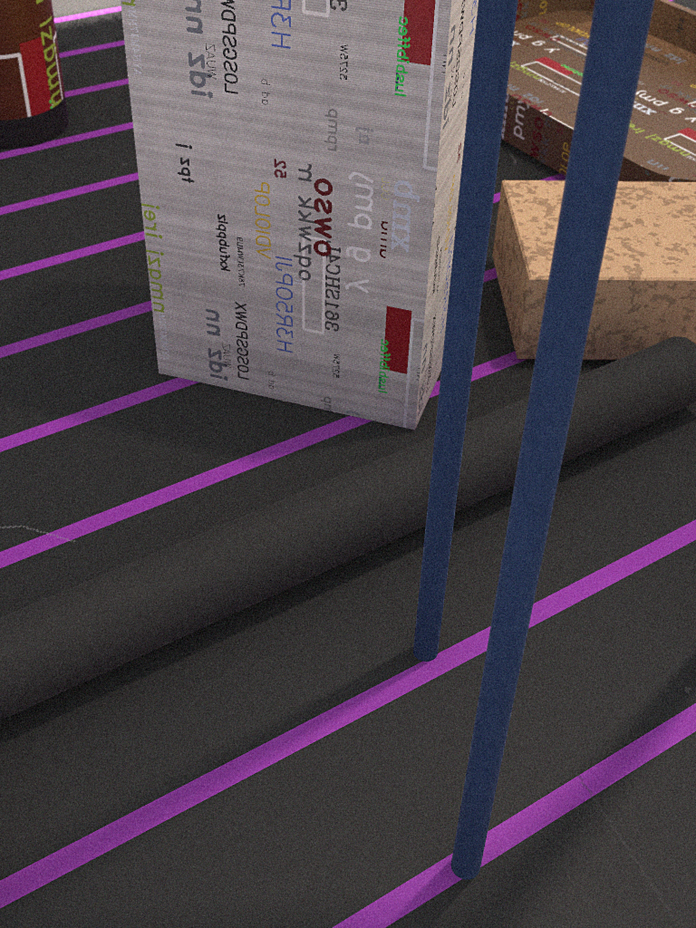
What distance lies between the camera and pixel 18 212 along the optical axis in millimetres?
501

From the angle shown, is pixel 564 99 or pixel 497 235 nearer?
pixel 497 235

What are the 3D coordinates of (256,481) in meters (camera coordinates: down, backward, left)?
(0.006, -0.371, 0.030)

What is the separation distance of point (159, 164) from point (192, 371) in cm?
8.0

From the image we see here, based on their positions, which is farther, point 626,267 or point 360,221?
point 626,267

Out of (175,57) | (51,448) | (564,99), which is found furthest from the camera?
(564,99)

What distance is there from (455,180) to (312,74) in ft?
0.204

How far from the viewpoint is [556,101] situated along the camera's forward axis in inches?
23.33

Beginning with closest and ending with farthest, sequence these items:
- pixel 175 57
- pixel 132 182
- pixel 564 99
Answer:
pixel 175 57 → pixel 132 182 → pixel 564 99

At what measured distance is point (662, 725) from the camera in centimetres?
30.2

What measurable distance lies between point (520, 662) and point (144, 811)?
114 mm

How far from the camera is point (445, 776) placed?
28.9 cm

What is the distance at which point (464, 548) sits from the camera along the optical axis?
1.149ft

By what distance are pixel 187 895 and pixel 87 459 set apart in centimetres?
16.1

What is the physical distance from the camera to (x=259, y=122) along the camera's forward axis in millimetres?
336

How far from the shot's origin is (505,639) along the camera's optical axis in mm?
210

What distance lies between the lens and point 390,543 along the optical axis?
351 millimetres

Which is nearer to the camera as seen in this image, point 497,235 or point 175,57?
point 175,57

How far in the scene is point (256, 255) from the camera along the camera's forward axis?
1.203 feet

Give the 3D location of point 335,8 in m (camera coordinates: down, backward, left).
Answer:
(-0.124, -0.307, 0.003)

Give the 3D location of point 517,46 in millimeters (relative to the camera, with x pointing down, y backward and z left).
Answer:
(-240, -648, -98)

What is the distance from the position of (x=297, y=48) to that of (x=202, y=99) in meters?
0.036

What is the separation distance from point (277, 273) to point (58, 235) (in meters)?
0.160
